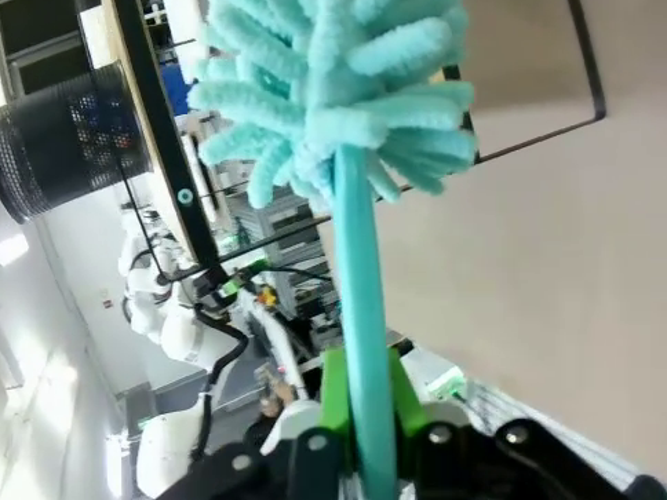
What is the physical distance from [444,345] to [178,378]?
611.6cm

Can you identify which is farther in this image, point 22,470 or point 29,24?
point 29,24

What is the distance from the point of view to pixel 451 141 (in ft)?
0.47

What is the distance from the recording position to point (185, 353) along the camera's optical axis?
1082 millimetres

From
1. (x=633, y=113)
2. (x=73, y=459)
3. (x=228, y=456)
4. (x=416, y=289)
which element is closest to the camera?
(x=228, y=456)

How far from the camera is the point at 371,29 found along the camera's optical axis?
5.00 inches

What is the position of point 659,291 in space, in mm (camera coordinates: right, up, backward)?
(286, -37, -369)

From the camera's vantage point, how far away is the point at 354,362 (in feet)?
0.40

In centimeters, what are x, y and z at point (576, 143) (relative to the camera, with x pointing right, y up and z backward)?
(22.0, 9.6, -40.3)

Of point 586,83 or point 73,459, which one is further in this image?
point 73,459

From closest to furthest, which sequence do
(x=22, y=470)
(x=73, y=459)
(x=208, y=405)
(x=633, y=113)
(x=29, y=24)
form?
1. (x=633, y=113)
2. (x=208, y=405)
3. (x=22, y=470)
4. (x=73, y=459)
5. (x=29, y=24)

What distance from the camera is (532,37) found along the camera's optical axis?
0.40 m

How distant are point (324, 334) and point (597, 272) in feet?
7.84

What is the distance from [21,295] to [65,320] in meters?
1.23

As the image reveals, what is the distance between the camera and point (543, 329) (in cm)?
54.1

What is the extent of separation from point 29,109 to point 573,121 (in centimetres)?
43.2

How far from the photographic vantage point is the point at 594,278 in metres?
0.44

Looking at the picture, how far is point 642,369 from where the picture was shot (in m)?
0.41

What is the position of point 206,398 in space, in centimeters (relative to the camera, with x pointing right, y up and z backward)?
(-29.2, -33.9, -107.0)

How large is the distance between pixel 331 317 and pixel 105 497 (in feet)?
9.38

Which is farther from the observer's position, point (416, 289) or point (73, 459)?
point (73, 459)

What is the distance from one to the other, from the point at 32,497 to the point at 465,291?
3072 mm

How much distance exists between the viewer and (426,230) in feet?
2.33
